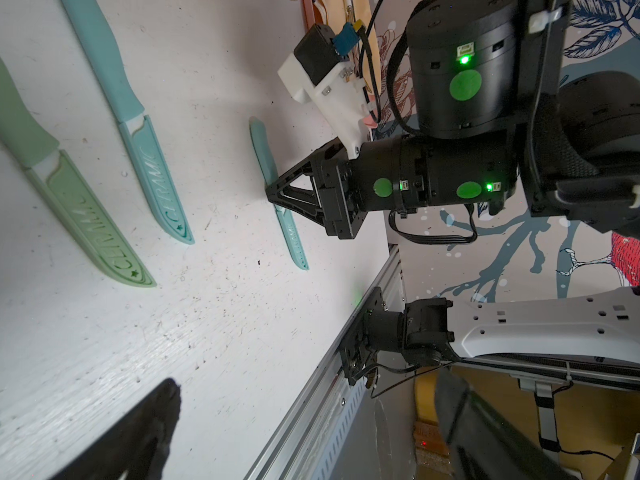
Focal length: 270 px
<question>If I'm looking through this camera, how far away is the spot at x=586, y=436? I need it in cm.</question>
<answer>Somewhere near 65.1 centimetres.</answer>
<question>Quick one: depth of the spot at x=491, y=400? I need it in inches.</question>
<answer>It's about 30.4 inches away.</answer>
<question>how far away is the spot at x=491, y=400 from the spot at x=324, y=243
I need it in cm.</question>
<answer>approx 72.7 centimetres</answer>
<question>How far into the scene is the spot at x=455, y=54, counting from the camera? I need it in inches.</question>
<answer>That's 5.8 inches.</answer>
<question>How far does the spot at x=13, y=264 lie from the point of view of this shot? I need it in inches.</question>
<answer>About 4.8 inches.</answer>
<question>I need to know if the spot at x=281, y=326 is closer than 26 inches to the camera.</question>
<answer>Yes</answer>
